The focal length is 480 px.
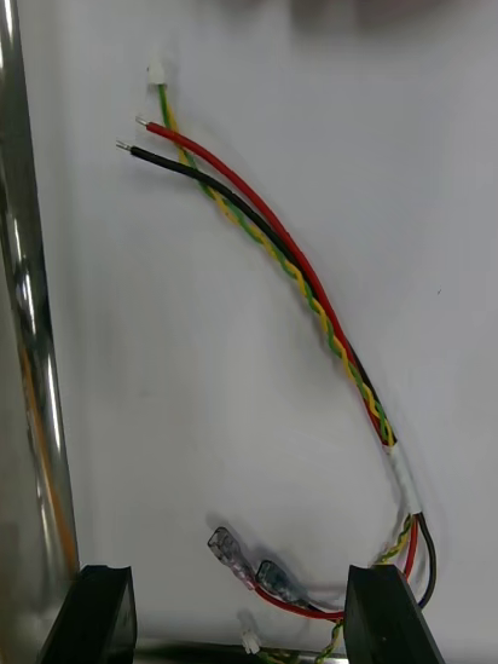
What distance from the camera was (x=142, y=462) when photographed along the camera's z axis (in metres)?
0.138

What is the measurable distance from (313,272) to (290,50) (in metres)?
0.047

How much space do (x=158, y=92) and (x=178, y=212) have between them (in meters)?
0.025

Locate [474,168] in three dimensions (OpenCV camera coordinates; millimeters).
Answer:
(49, -36, 106)

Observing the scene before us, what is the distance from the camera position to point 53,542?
14.1 centimetres

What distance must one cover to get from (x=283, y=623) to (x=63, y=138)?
0.162 metres

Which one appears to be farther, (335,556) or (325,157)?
(335,556)

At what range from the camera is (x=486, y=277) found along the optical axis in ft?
0.374

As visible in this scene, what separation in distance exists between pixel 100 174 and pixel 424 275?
7.9 cm

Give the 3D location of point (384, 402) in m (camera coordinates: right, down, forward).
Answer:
(0.036, 0.019, 0.127)

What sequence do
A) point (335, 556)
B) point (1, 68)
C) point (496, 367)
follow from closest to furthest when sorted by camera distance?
point (1, 68) < point (496, 367) < point (335, 556)

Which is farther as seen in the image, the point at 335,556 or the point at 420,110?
the point at 335,556

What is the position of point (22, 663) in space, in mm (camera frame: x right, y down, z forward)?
(-70, 102, 140)

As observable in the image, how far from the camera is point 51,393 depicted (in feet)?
0.420

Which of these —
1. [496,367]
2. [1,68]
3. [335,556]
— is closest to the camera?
[1,68]

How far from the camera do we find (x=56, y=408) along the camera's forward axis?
131 millimetres

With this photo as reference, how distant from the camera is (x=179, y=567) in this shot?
0.500 feet

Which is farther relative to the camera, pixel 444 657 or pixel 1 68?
pixel 444 657

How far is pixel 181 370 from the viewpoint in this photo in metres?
0.127

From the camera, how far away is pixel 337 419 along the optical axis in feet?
0.425

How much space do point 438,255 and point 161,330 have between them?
0.070 metres

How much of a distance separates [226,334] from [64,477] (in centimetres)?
6.8

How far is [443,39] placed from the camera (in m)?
0.097
